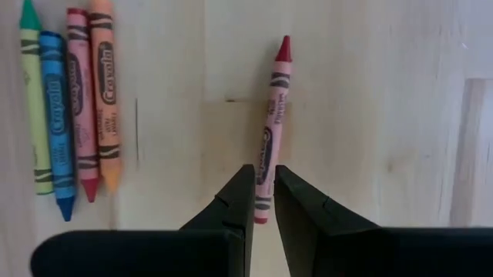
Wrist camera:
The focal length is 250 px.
the orange crayon at (108, 102) left or right of hand	left
the green-yellow crayon at (29, 20) left or right of hand	left
the blue crayon at (51, 41) left or right of hand	left
Up or down in image to aim the fingers at the green-yellow crayon at (29, 20)	up
sideways alignment to the red crayon at (281, 72) (mm; positive means left)	-7
forward reach from the fingertips to the red crayon at (281, 72) (mm)	25
